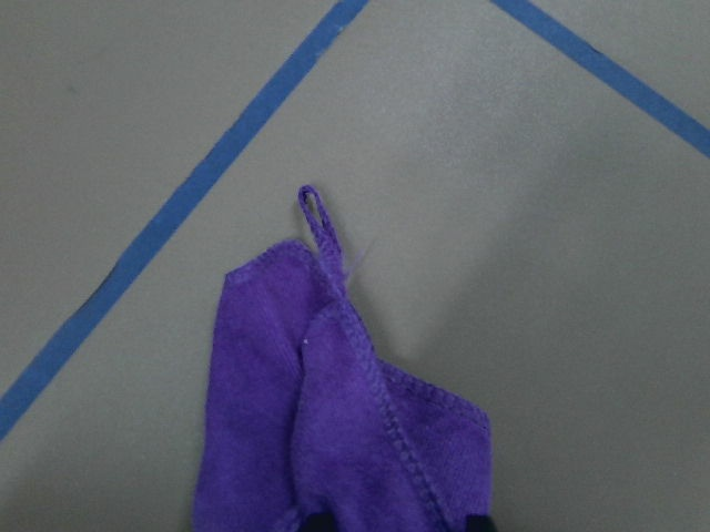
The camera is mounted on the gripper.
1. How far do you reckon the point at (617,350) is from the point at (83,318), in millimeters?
I get 199mm.
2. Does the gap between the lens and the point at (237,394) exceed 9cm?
Yes.
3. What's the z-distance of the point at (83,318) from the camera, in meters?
The depth is 0.186m.
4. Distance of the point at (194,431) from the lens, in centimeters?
Somewhere near 18.3cm.
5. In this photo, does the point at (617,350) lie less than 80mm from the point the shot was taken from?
No.
